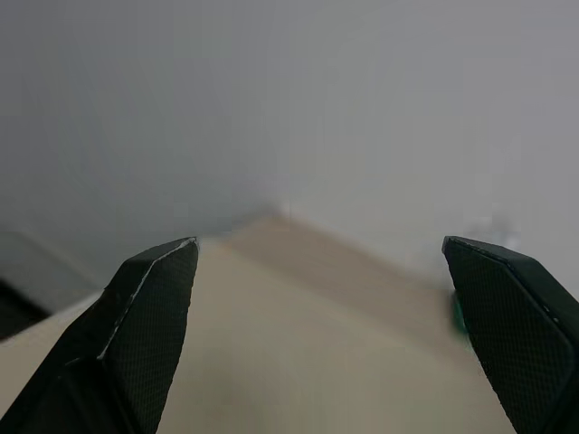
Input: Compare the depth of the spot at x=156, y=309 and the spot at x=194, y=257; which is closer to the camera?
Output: the spot at x=156, y=309
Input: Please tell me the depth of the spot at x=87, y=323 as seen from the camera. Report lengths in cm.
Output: about 6.1 cm
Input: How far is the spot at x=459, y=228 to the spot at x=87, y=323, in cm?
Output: about 60.0 cm
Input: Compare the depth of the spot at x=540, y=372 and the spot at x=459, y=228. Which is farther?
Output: the spot at x=459, y=228
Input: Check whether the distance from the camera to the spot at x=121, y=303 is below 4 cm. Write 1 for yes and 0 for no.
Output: 0
